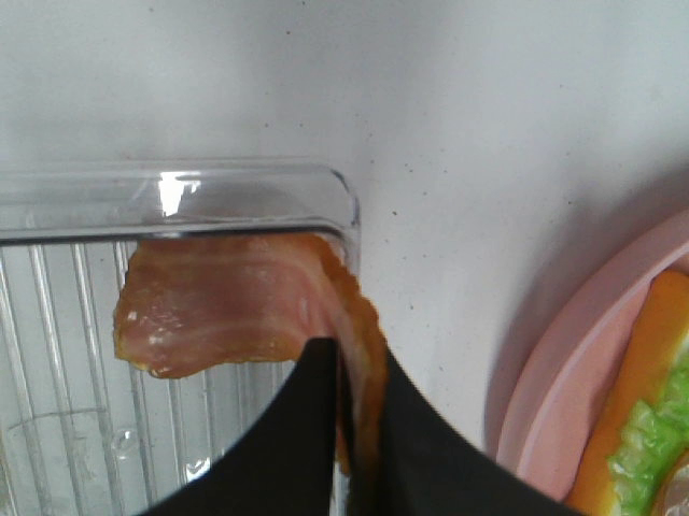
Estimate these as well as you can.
camera range to pixel 636,405 - 18.2 centimetres
pixel 534,92 camera depth - 16.9 centimetres
pixel 516,186 depth estimate - 17.8 centimetres
pixel 266,129 minus pixel 305,455 depth - 8.5 centimetres
pixel 610,16 distance from lens - 16.7 centimetres
pixel 455,199 z-depth - 17.5 centimetres
